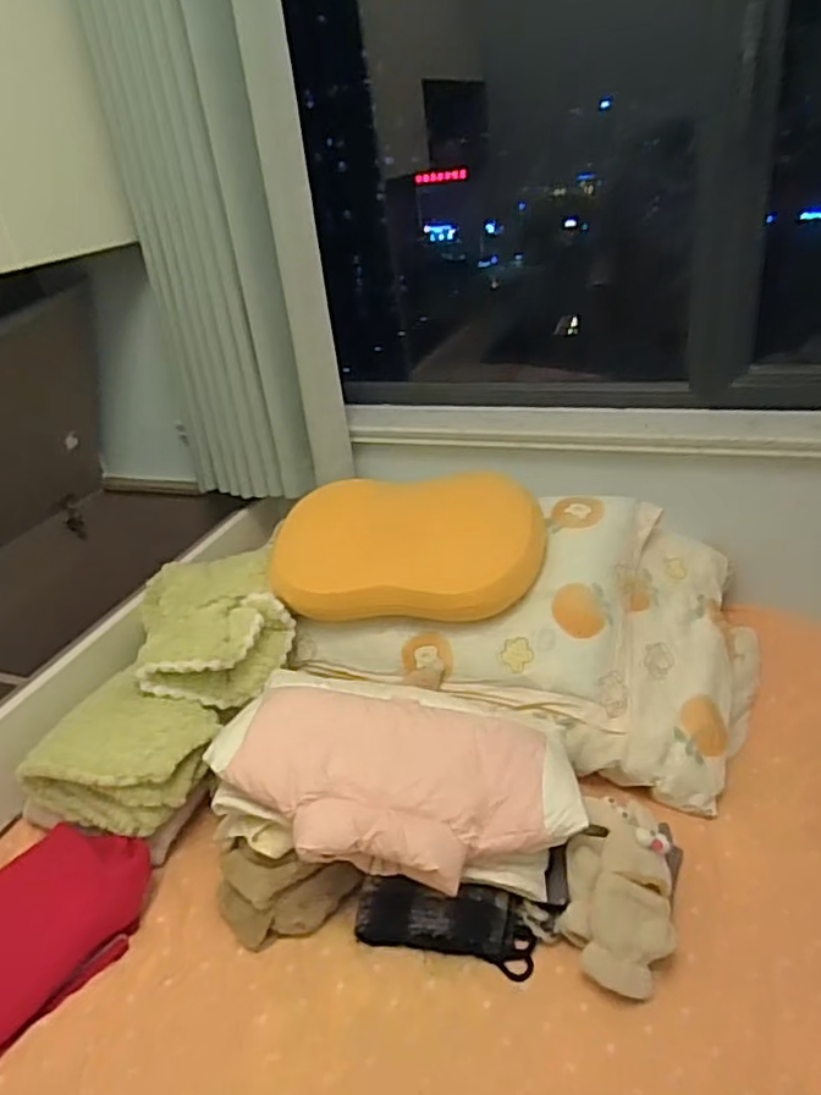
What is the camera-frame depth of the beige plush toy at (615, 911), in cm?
100.8
